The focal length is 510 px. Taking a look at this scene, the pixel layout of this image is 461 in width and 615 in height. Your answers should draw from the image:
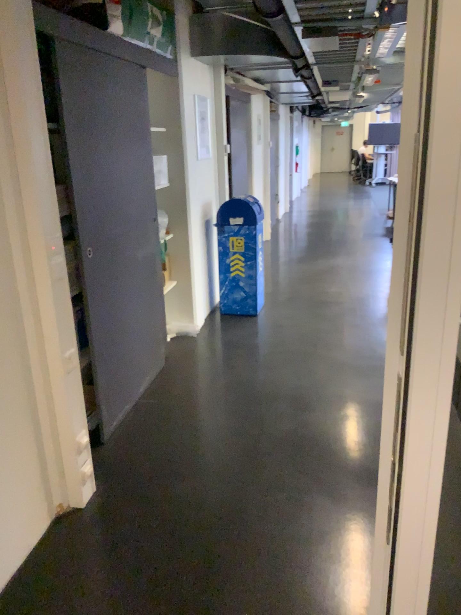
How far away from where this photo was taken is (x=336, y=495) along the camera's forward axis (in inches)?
92.1

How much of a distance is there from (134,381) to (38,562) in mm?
1297

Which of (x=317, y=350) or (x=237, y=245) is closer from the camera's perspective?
(x=317, y=350)

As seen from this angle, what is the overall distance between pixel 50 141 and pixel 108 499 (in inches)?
61.7

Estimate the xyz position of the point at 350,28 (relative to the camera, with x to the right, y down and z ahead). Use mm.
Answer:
(629, -1413, 2674)

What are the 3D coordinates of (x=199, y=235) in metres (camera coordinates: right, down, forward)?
(-0.27, -0.58, 4.59)

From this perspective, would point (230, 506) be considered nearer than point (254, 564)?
No

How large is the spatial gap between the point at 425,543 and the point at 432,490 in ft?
0.34

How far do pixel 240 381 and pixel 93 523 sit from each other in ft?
4.89

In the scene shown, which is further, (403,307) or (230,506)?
(230,506)

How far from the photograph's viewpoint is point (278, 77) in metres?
4.83

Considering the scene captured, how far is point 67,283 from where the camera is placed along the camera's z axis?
7.09 feet

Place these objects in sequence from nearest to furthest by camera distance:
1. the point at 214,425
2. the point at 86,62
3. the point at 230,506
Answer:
the point at 230,506 < the point at 86,62 < the point at 214,425

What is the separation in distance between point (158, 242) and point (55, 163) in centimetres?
179

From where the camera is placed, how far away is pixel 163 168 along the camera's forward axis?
12.9ft

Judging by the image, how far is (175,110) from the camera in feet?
12.8

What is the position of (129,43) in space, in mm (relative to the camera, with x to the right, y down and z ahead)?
(-531, -1370, 2738)

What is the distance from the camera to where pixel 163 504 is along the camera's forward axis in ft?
7.59

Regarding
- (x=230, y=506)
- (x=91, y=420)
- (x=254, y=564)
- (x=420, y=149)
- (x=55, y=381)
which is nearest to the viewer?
(x=420, y=149)

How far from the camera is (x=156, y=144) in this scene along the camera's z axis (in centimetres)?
382

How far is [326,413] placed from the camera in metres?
3.03

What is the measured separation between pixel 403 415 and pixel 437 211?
1.05 ft

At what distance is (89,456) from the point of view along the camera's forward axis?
2.35 meters
